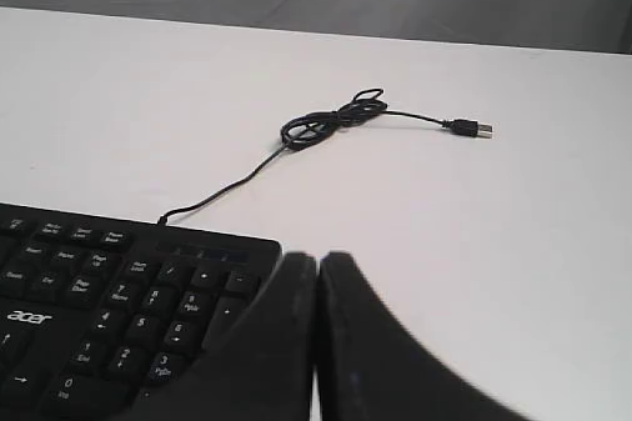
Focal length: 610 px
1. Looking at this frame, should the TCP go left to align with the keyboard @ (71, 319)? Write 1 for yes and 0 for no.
1
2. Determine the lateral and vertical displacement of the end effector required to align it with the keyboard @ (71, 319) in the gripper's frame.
11.7 centimetres left, 10.9 centimetres down
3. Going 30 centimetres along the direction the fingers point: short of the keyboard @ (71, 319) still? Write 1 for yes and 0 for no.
0
